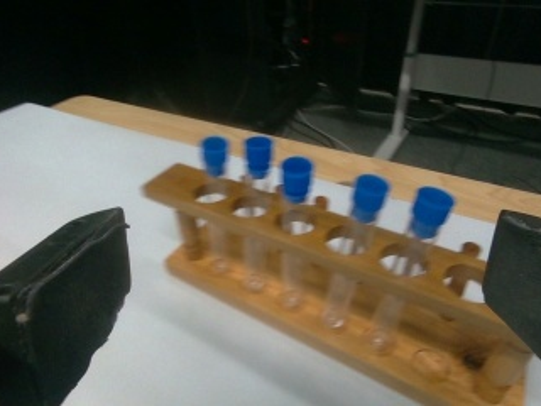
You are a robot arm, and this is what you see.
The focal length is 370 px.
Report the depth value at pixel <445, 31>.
161.7 centimeters
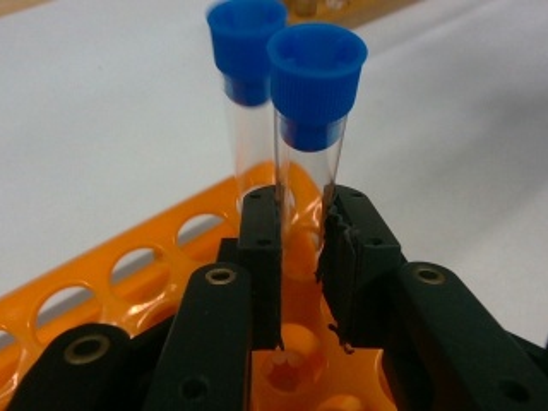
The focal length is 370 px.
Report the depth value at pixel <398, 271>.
7.4 centimeters
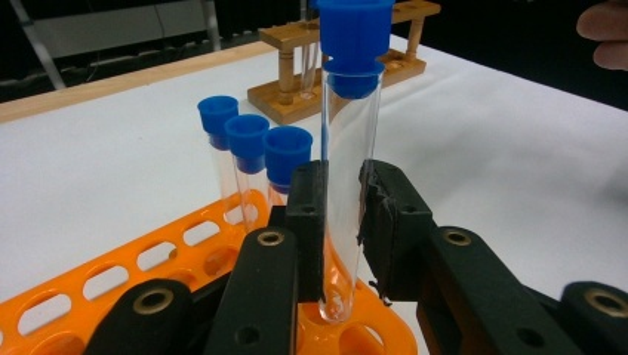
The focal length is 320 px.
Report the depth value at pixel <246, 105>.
35.8 centimeters
